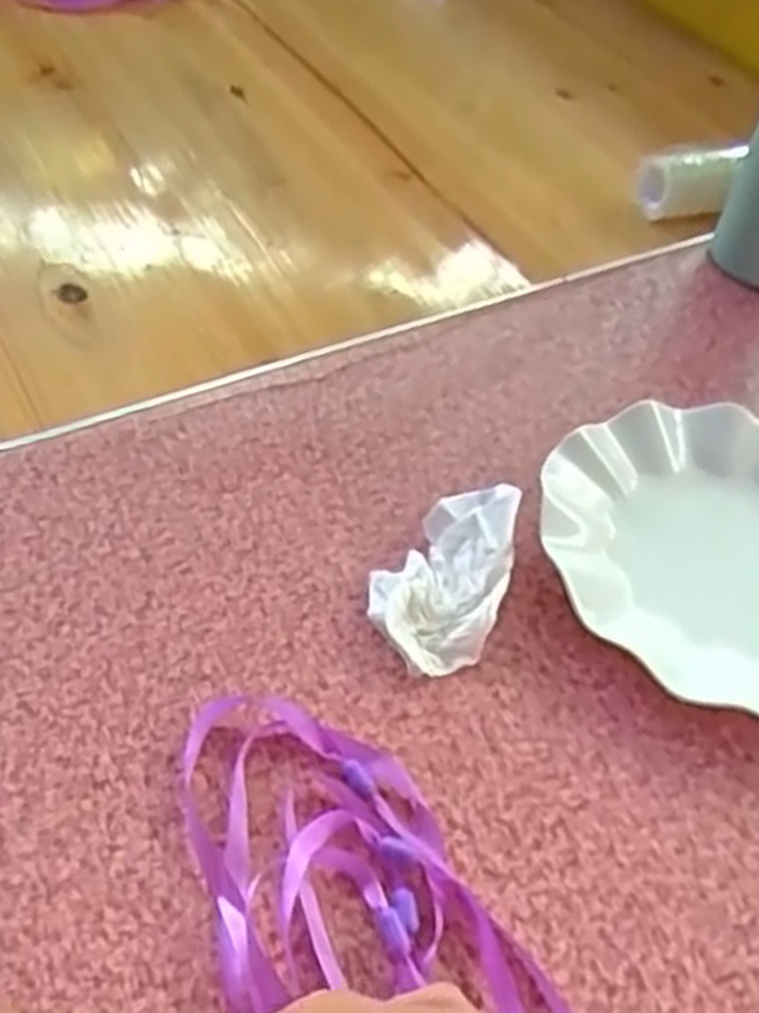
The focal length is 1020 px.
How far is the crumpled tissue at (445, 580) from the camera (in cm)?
49.2
